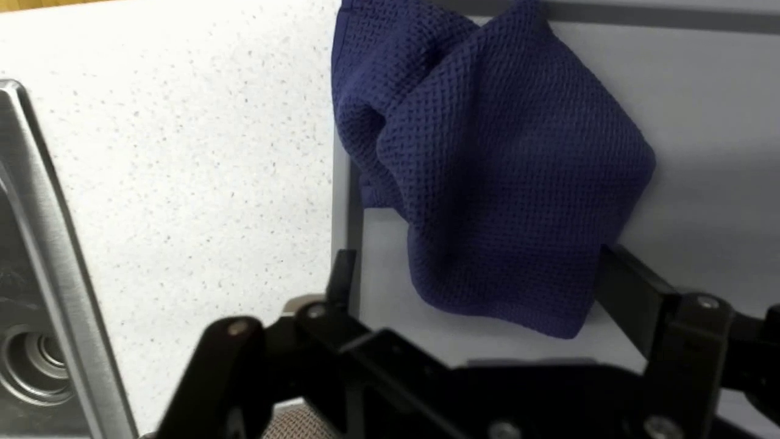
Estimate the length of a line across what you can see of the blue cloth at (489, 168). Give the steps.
Actual size ≈ 18.5 cm
Opposite edges: (359, 168), (653, 168)
Size in pixels = 653 − 359 = 294 px
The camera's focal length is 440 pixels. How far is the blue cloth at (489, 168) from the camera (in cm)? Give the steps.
Depth = focal length × actual size / size in pixels = 440 × 18.5 / 294 = 27.7 cm
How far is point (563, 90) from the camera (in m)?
0.250
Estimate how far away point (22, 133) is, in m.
0.325
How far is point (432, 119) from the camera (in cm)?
22.3
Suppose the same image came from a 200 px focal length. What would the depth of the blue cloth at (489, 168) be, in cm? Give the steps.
Depth = focal length × actual size / size in pixels = 200 × 18.5 / 294 = 12.6 cm
